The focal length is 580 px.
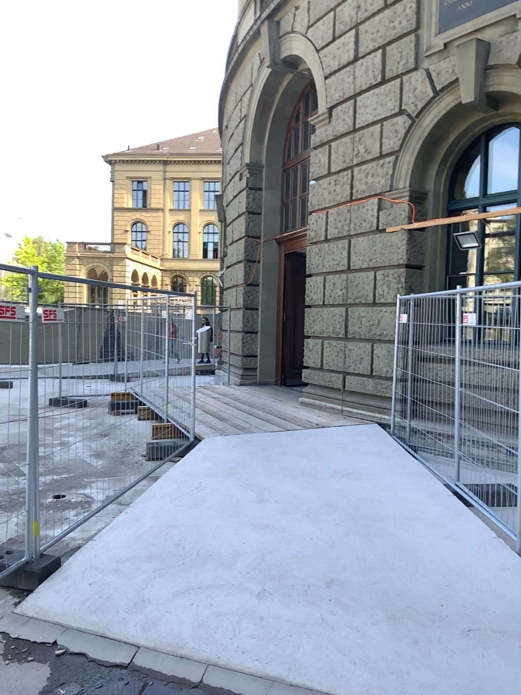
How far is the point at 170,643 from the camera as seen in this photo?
2926mm

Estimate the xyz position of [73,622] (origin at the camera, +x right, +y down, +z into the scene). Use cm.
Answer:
(-98, 149, 305)

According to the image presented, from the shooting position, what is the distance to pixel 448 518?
4516mm

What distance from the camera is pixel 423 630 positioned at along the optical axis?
3.03 metres

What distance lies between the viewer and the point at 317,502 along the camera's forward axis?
477 cm

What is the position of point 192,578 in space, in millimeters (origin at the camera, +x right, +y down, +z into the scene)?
(-410, 1462, 3543)

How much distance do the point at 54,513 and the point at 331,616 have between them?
253cm

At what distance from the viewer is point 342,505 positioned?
15.5ft

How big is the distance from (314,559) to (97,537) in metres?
1.54

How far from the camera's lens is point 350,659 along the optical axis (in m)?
2.80

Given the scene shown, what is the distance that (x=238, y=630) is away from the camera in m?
3.04

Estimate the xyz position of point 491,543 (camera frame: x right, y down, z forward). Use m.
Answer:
(1.65, 1.45, 4.12)

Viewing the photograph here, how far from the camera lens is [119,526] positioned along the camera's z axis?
4.21 m

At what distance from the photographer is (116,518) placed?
443 centimetres
